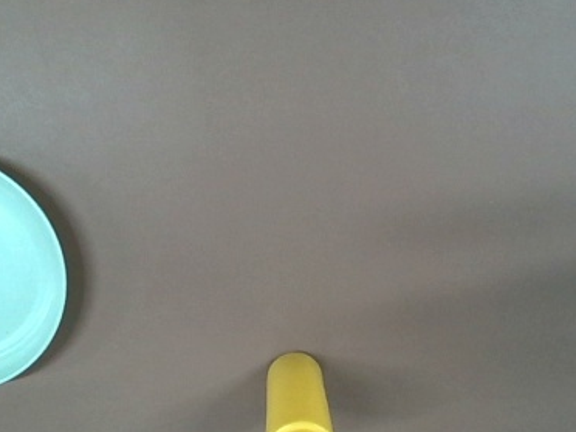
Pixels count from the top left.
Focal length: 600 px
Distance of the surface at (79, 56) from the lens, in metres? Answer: 0.470 m.
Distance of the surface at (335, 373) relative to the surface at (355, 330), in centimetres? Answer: Estimated: 4.3 cm.
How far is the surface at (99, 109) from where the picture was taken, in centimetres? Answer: The surface at (99, 109) sits about 47.6 cm away.
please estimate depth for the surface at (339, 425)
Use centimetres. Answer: 52.2 cm.
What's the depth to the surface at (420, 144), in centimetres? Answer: It's about 48.6 cm away.
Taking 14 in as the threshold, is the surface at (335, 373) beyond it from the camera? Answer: yes
